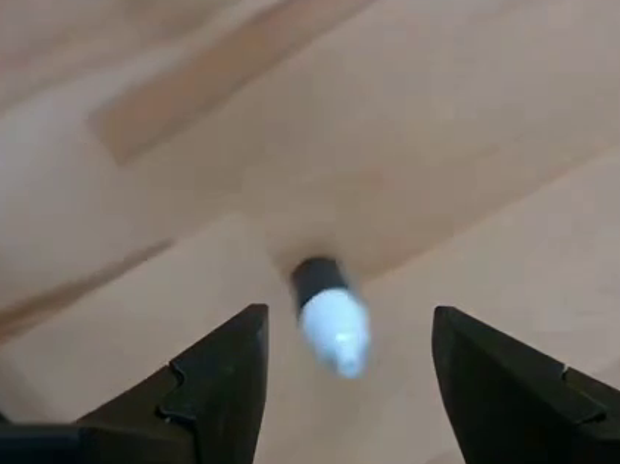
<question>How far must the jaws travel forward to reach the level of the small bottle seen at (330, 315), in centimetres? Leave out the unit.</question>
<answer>1.6</answer>
